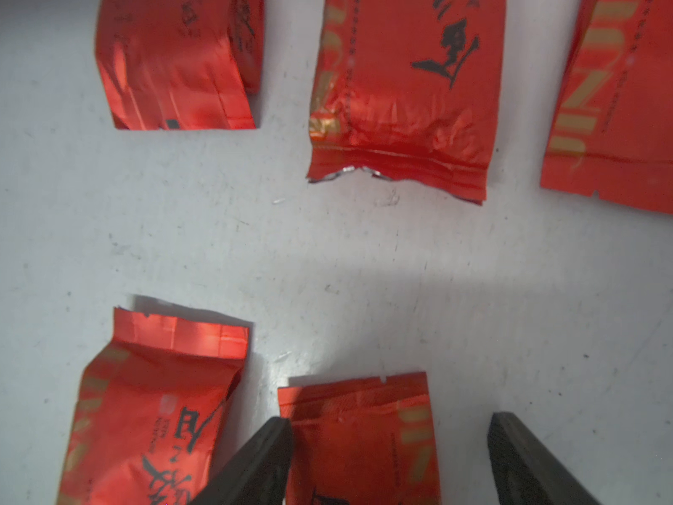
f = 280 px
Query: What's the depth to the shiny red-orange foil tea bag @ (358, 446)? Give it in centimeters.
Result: Looks like 8.6 cm.
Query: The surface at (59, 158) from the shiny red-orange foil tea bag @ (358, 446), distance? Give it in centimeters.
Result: About 15.8 cm, straight-line.
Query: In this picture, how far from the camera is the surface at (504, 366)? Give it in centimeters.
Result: 8.8 cm, roughly.
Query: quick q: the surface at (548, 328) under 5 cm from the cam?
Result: No.
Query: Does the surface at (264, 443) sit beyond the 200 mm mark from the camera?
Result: No.
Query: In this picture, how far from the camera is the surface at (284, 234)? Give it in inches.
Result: Roughly 4.2 in from the viewpoint.
